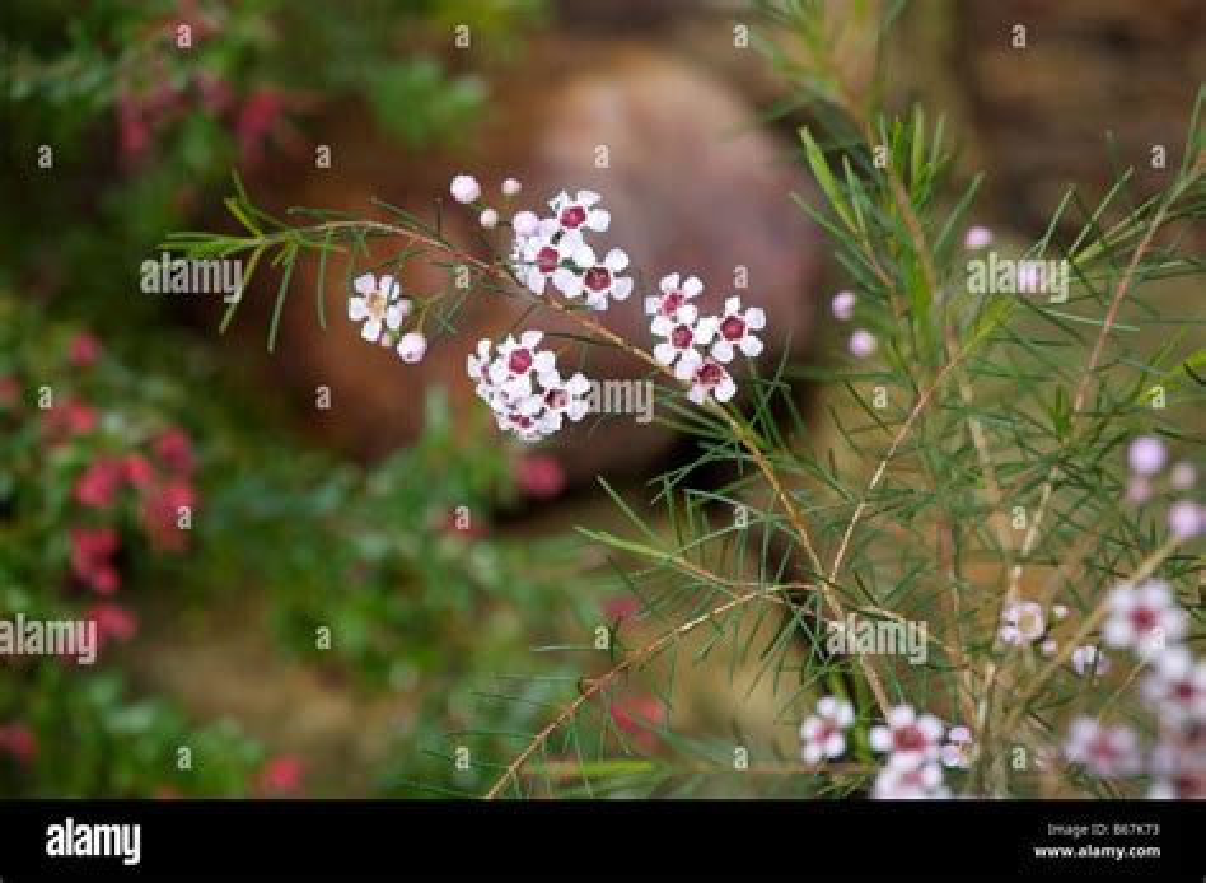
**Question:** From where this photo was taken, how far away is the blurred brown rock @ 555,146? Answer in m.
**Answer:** 1.114 meters

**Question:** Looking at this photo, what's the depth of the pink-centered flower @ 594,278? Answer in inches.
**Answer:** 20.5 inches

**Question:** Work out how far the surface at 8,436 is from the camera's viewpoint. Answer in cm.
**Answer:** 90.4 centimeters

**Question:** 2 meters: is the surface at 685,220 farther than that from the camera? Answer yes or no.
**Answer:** No

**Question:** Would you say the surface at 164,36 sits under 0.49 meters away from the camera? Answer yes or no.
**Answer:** No

